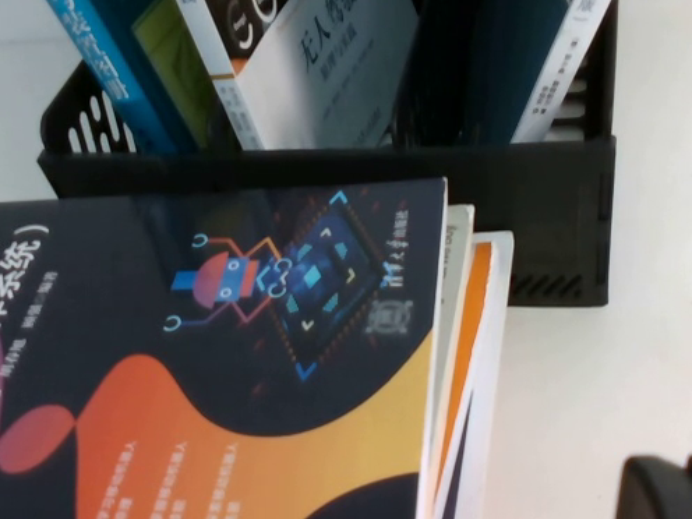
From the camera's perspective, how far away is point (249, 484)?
9.24 inches

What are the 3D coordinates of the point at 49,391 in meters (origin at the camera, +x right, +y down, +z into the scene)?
(-0.096, 0.043, 0.274)

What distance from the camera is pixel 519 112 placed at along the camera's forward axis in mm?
345

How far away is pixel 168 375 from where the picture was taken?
268mm

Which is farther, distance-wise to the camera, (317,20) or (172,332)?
(317,20)

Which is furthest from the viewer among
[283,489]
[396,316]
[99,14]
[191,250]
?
[99,14]

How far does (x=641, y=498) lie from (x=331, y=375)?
0.513ft

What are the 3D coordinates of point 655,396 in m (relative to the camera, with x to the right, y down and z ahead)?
(0.125, 0.056, 0.342)

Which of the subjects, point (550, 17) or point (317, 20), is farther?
point (317, 20)

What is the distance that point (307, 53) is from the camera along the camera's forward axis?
1.377ft

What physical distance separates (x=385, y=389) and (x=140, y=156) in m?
0.180

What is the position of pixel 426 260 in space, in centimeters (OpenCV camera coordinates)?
(2.7, 0.0, 28.2)

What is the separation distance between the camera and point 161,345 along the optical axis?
0.914ft

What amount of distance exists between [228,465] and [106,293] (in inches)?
3.62

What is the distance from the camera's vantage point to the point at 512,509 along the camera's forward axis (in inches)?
12.54

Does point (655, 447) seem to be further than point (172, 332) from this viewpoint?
Yes

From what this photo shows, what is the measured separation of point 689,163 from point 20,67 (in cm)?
47.1

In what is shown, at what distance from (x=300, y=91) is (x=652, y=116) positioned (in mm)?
195

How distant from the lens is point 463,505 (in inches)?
10.90

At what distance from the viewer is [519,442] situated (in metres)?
0.338

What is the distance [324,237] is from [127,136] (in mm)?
198

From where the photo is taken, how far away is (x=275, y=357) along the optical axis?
0.870 feet

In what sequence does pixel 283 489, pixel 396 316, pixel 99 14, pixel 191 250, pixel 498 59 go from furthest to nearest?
pixel 498 59, pixel 99 14, pixel 191 250, pixel 396 316, pixel 283 489
